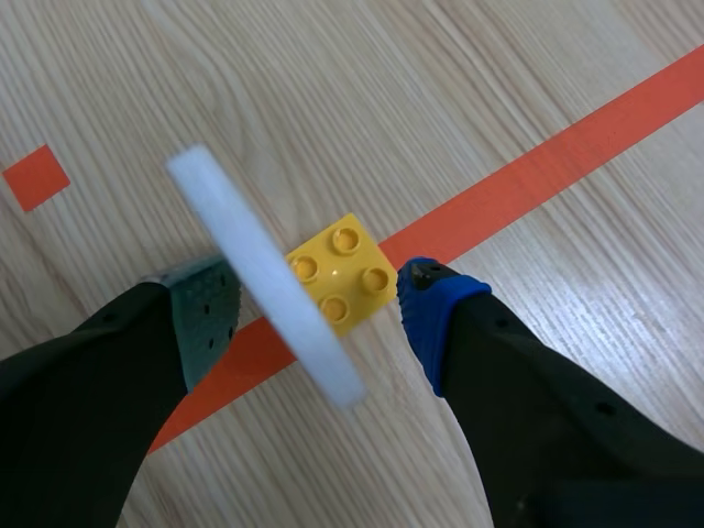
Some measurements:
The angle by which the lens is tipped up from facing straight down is 11°.
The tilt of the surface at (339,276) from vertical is 86°.
